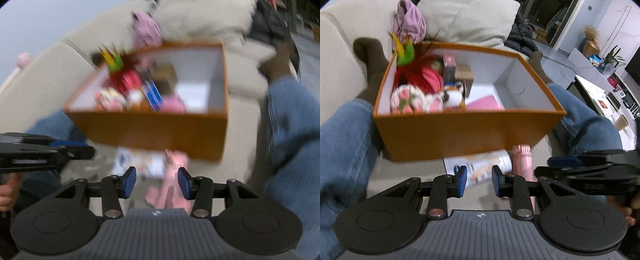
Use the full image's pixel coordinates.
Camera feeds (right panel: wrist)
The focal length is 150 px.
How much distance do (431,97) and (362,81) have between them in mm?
247

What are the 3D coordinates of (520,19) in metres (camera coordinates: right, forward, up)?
(0.222, 0.616, 0.620)

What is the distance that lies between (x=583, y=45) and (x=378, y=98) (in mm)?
3006

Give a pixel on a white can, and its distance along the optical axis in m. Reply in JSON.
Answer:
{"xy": [486, 163], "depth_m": 0.247}

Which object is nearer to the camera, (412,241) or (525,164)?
(412,241)

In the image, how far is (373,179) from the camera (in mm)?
199

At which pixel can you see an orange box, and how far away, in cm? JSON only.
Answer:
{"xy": [464, 132], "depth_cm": 19.6}

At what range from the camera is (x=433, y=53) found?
28.1 centimetres

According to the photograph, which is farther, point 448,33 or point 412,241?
point 448,33

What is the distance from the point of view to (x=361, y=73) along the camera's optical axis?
277mm

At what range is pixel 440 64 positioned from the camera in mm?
288

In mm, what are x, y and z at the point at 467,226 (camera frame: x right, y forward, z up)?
(-5, 51, -38)

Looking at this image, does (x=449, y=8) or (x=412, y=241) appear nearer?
(x=412, y=241)

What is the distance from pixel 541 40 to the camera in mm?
2289

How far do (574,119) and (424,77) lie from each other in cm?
35.4

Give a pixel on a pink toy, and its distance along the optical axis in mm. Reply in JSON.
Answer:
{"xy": [522, 163], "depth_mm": 247}

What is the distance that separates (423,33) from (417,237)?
0.59m

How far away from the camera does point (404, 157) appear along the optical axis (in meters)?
0.21

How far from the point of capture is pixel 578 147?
0.950ft

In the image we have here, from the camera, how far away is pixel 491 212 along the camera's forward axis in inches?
2.37
